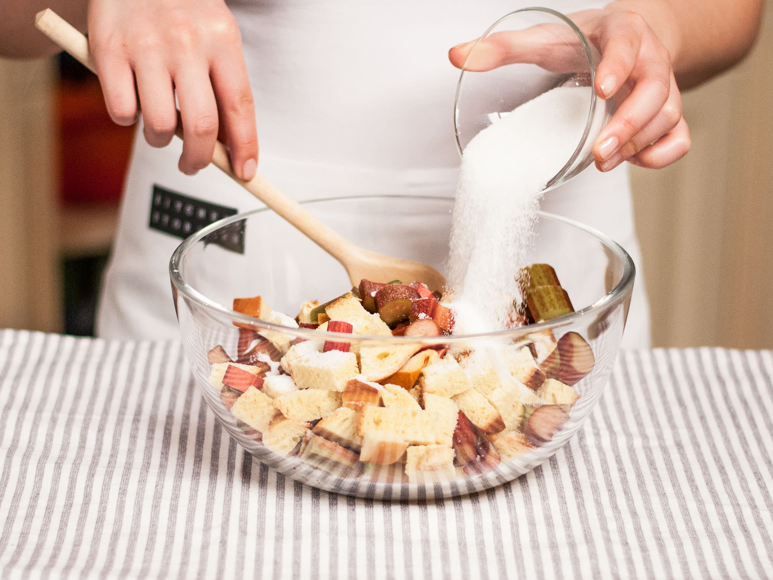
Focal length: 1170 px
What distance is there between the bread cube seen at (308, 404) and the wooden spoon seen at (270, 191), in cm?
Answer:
Straight line: 18 cm.
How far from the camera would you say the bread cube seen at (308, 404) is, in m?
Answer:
Depth: 0.56 m.
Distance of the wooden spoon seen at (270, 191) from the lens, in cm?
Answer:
70 cm from the camera.
